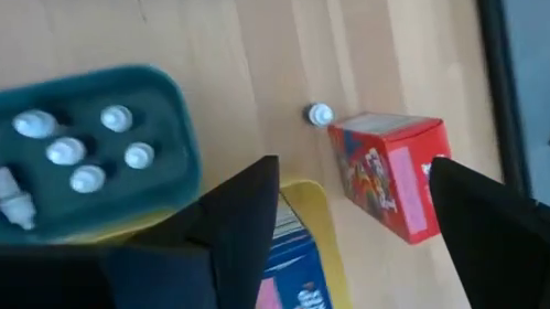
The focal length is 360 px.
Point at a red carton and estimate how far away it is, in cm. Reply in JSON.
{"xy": [388, 146], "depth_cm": 21.7}
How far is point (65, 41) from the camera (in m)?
0.271
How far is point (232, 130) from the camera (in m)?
0.307
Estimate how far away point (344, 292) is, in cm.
32.2
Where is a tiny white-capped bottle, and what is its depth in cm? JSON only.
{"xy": [139, 157], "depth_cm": 24.7}
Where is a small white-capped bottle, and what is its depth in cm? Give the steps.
Position in the image: (65, 150)
Endpoints: (66, 137), (66, 164)
Apparent span = 164 - 137 = 27 px
Real span: about 1.8 cm
Depth = focal length * real span / apparent span = 360 * 1.8 / 27 = 24.0 cm
